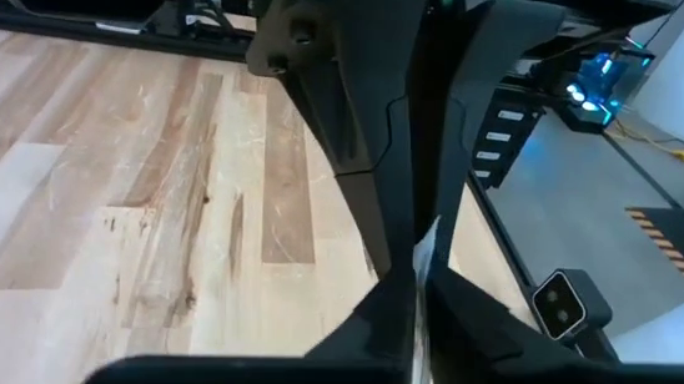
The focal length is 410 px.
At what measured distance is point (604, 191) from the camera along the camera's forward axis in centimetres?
190.7

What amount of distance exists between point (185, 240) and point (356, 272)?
0.140 m

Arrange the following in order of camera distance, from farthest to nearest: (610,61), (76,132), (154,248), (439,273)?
(610,61) > (76,132) > (154,248) > (439,273)

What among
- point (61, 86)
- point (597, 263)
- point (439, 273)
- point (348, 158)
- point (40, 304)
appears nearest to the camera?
point (439, 273)

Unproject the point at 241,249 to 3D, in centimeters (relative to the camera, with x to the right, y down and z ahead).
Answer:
(-8.1, 4.8, 33.2)

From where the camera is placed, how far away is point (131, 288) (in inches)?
11.40

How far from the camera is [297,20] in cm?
9.1

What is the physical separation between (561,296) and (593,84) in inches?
100.21

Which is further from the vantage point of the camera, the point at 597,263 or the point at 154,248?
the point at 597,263

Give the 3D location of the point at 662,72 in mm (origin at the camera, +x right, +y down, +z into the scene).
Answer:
(2154, -804, 2590)

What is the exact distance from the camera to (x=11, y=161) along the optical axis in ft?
1.194

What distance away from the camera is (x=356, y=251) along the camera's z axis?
0.352m

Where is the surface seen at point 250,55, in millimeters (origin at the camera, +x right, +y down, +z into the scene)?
(-26, -39, 118)

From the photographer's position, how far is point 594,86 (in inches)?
91.87

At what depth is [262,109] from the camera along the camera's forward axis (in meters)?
0.502

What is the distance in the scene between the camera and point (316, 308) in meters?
0.302

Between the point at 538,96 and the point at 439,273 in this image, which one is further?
the point at 538,96

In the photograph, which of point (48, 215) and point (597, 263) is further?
point (597, 263)

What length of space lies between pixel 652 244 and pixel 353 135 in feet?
6.701

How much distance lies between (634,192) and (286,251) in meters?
2.226

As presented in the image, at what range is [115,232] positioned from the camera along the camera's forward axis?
32.4cm

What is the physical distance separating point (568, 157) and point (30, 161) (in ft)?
7.497

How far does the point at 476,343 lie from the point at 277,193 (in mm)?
342
